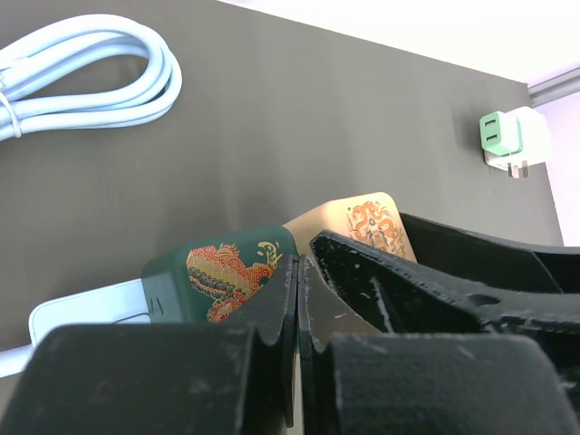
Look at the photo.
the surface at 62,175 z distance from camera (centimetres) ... 18.4
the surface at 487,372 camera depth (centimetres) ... 3.1
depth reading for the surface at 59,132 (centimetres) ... 18.6
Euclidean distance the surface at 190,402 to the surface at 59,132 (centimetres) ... 20.4
